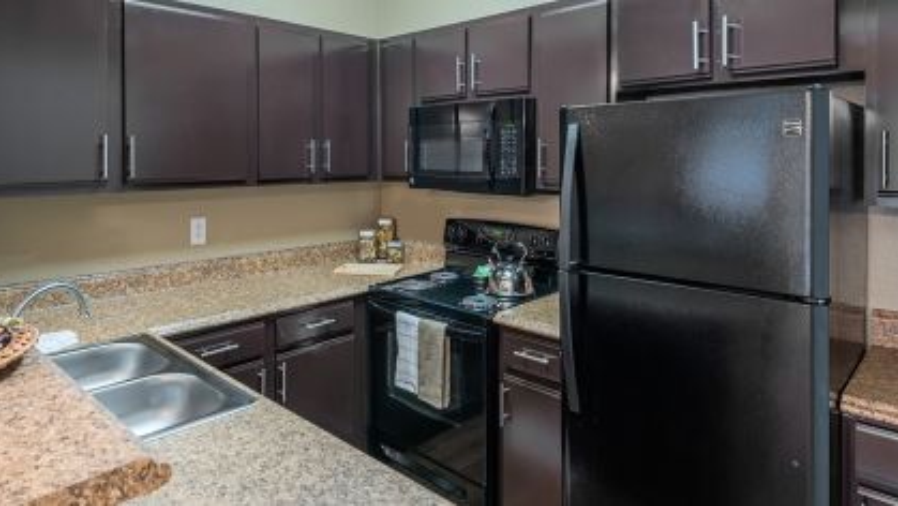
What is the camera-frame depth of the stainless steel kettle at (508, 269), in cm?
274.8
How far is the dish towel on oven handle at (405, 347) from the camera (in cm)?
272.8
